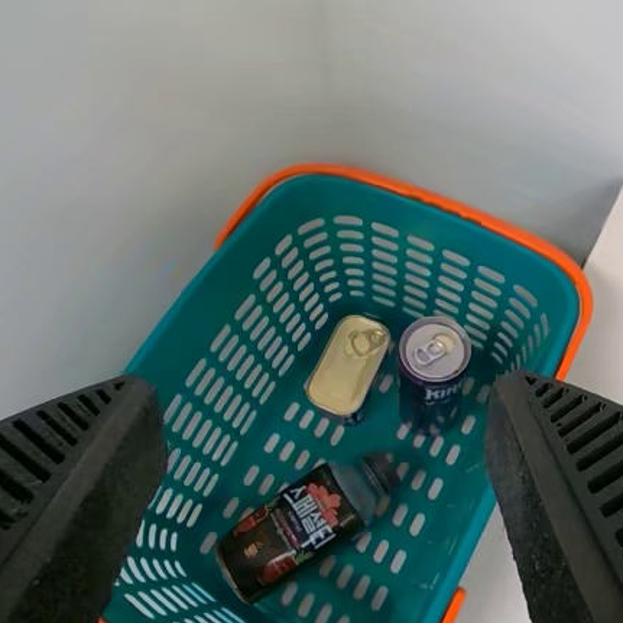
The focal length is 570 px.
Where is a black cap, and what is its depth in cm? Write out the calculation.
Pixel: (380, 463)
Endpoints: (374, 453), (397, 485)
Size in pixels = sqrt((397 - 374)^2 + (485 - 453)^2) = 39 px
True size: about 3.5 cm
Depth = focal length * true size / size in pixels = 570 * 3.5 / 39 = 51.2 cm
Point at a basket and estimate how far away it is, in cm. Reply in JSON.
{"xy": [328, 245], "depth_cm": 53.1}
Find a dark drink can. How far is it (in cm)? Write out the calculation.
Pixel: (434, 350)
Endpoints: (399, 367), (461, 380)
Size in pixels = sqrt((461 - 399)^2 + (380 - 367)^2) = 63 px
True size: about 4.8 cm
Depth = focal length * true size / size in pixels = 570 * 4.8 / 63 = 43.4 cm
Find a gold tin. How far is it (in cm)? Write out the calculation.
Pixel: (341, 379)
Endpoints: (329, 412), (365, 319)
Size in pixels = sqrt((365 - 329)^2 + (412 - 319)^2) = 100 px
True size: about 9.9 cm
Depth = focal length * true size / size in pixels = 570 * 9.9 / 100 = 56.4 cm
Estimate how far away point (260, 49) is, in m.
0.49
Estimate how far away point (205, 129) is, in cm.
47.6
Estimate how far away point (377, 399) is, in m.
0.58
